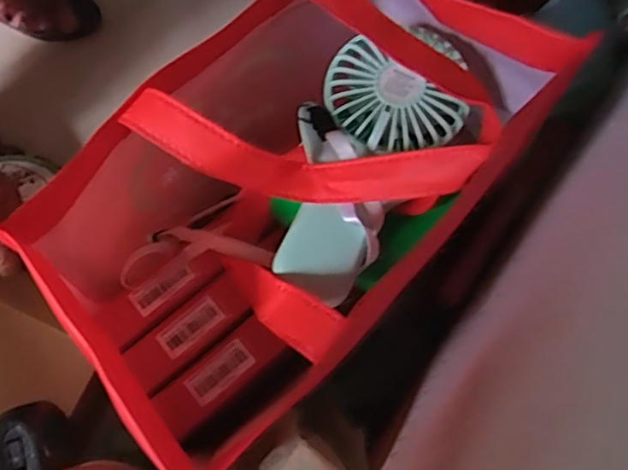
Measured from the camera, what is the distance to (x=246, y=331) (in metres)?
0.392

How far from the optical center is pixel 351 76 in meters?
0.349

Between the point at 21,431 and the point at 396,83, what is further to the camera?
the point at 396,83

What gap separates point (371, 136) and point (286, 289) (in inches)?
4.25

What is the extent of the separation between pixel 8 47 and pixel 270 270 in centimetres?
54.5

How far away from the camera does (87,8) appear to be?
64.7 cm

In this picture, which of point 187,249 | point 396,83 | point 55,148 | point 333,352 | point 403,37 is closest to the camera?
point 333,352

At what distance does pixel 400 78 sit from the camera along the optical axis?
1.134ft

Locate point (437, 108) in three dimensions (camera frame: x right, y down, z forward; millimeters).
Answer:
(69, -74, 347)

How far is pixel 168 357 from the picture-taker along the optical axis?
0.384 m

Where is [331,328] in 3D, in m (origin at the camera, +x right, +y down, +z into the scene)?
(0.006, 0.041, 0.267)

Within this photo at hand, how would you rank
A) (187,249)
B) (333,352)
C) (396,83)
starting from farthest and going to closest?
(187,249) > (396,83) > (333,352)

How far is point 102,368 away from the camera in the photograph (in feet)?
0.832

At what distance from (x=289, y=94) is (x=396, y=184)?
188 mm

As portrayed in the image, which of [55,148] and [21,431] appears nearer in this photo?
[21,431]

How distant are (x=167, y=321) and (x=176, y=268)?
3.6 centimetres

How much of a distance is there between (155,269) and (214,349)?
0.069 meters

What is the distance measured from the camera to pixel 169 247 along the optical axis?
1.312ft

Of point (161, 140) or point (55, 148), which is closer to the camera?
point (161, 140)

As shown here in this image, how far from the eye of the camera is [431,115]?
34.8 centimetres

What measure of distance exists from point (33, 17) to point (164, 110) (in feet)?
1.458

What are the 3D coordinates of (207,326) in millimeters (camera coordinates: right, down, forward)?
(-73, 61, 394)

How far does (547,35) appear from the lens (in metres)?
0.322
